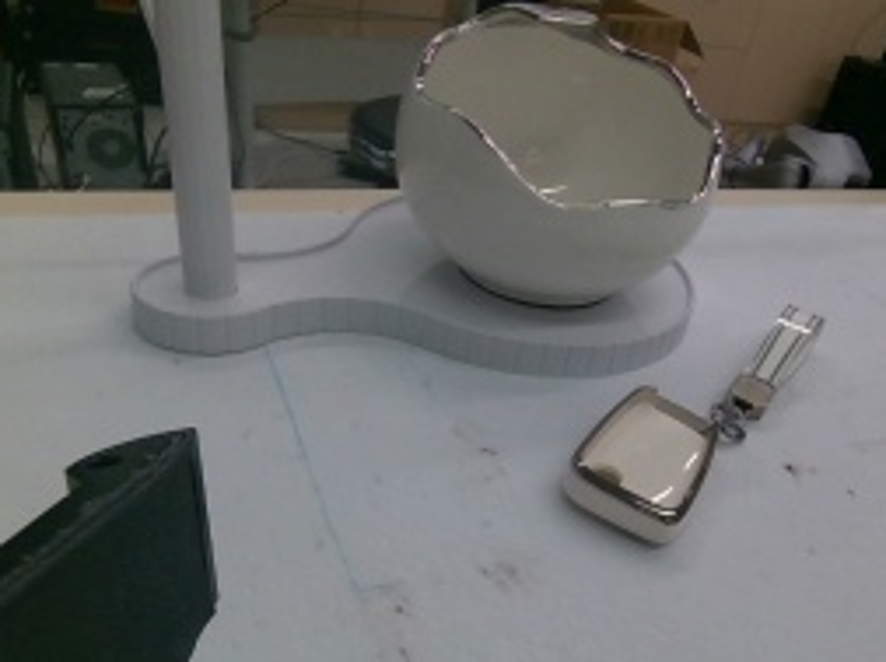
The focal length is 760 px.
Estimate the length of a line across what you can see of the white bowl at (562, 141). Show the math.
Actual size ≈ 12.6 cm
Edges: (416, 73), (685, 244)
Apparent size = √((685 − 416)² + (244 − 73)²) = 319 px
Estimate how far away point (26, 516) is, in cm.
21.0
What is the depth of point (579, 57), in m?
0.339
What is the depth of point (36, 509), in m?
0.213
